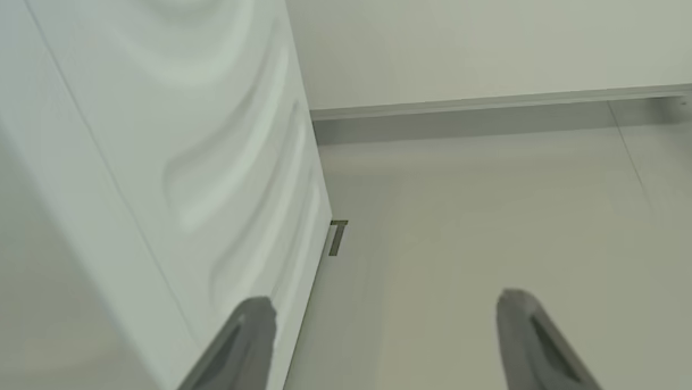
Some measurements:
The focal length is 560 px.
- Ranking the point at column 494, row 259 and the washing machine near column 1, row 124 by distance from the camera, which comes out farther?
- The point at column 494, row 259 is more distant.
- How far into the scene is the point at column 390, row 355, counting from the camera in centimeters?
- Maybe 63.0 centimeters.
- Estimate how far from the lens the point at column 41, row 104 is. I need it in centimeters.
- Roughly 28.8 centimeters.
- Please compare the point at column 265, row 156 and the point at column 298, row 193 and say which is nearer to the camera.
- The point at column 265, row 156, I think.
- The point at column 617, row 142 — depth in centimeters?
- Maybe 89.9 centimeters.
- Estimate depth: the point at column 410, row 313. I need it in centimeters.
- Roughly 67.6 centimeters from the viewpoint.
